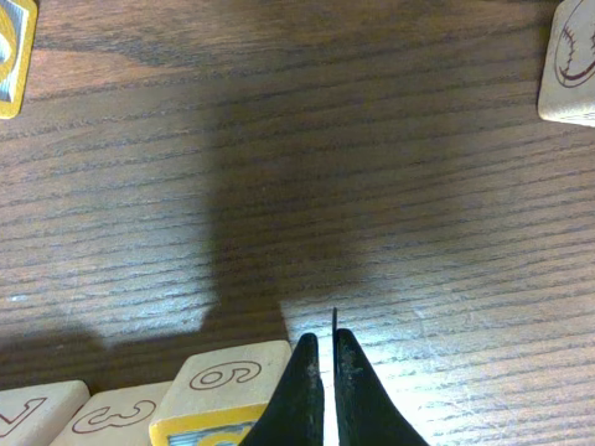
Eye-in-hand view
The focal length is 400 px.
As the crow flies, the spot at pixel (362, 257) to the yellow-faced cube near (223, 397) is 2.0 inches.
The yellow-faced cube near (223, 397) is at a depth of 3.5 inches.
The distance of the spot at pixel (83, 248) from the spot at pixel (332, 97) is about 3.1 inches.
The depth of the spot at pixel (361, 222) is 4.3 inches.
The distance between the lens and the spot at pixel (558, 402) is 4.6 inches.
The photo places the spot at pixel (362, 257) at a depth of 4.4 inches.
Along the camera's viewing axis, the spot at pixel (83, 248) is 4.4 inches out.
The spot at pixel (332, 97) sits 4.1 inches from the camera.
